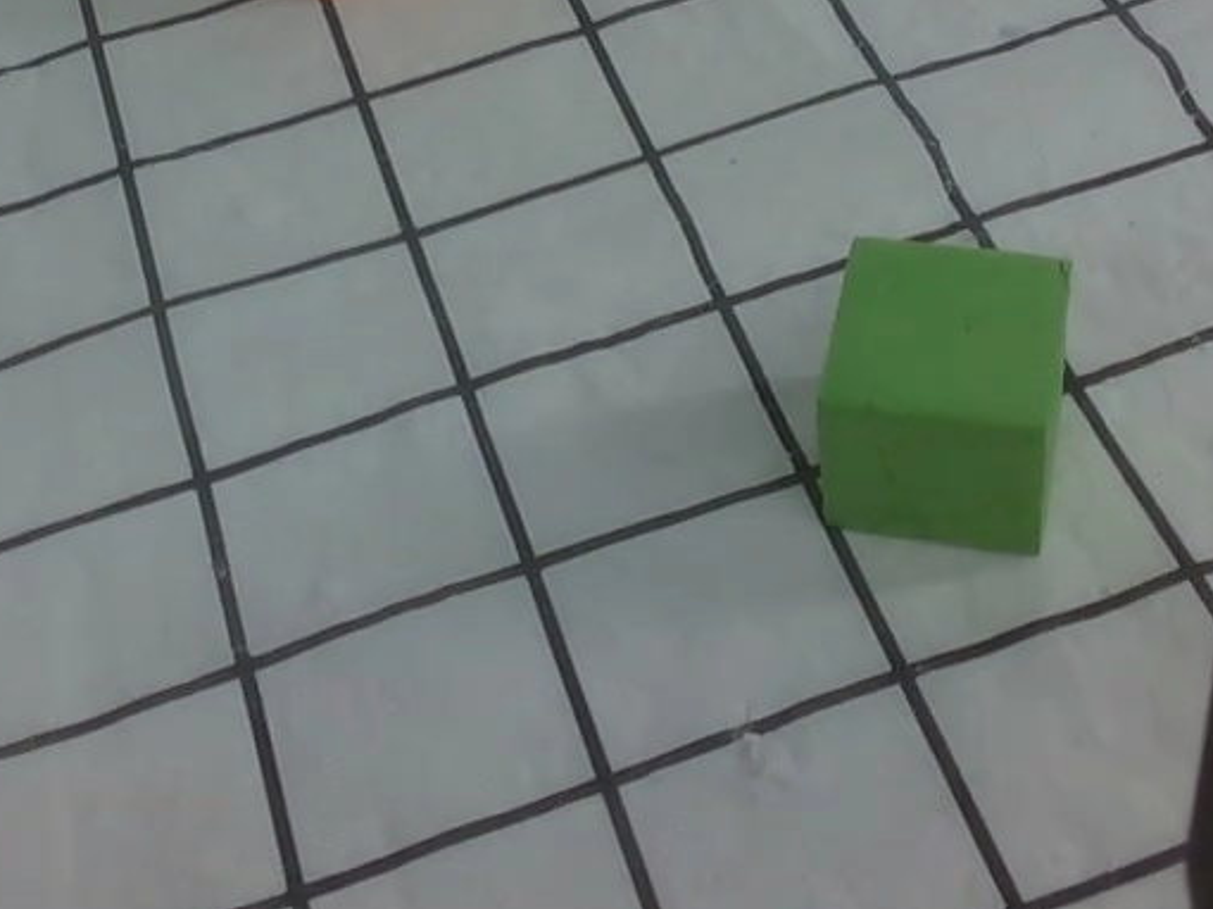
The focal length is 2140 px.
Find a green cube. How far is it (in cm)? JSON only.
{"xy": [945, 398], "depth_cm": 32.2}
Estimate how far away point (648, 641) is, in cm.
34.1
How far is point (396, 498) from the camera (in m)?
0.364
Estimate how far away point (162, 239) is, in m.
0.411
